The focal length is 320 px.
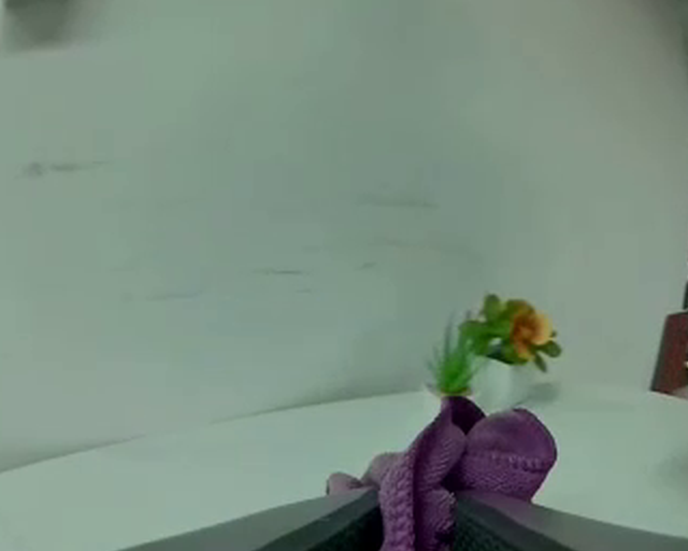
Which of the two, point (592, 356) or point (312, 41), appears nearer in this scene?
point (312, 41)

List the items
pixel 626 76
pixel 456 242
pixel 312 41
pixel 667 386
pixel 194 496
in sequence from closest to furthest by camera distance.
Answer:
pixel 194 496, pixel 312 41, pixel 456 242, pixel 626 76, pixel 667 386

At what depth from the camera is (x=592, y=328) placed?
65.8 centimetres

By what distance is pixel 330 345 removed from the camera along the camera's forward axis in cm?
42.5

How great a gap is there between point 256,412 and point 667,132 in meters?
1.453

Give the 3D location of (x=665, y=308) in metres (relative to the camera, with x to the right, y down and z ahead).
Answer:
(1.205, 0.078, 0.866)

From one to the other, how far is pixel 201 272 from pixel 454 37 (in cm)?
49.8

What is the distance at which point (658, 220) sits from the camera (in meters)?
0.777

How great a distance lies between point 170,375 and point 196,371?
30mm

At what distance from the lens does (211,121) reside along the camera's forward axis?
14.06 inches

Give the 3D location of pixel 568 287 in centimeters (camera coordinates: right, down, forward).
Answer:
(48.6, 1.1, 60.5)

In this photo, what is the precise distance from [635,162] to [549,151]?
440 mm

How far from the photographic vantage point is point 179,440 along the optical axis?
0.332 meters

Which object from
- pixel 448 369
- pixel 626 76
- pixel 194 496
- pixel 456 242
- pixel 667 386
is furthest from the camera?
pixel 667 386

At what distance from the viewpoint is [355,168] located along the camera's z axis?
42.2 centimetres

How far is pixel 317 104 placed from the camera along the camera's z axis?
1.297 ft

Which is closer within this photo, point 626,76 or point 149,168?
point 149,168

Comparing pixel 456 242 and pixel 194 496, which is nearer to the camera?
pixel 194 496

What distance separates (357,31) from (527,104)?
335mm

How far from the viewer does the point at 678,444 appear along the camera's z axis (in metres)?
0.208

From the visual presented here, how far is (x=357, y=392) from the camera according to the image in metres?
0.441

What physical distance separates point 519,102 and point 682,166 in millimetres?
1045

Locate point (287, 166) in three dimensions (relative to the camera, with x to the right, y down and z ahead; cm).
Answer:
(-6.9, -12.9, 39.2)
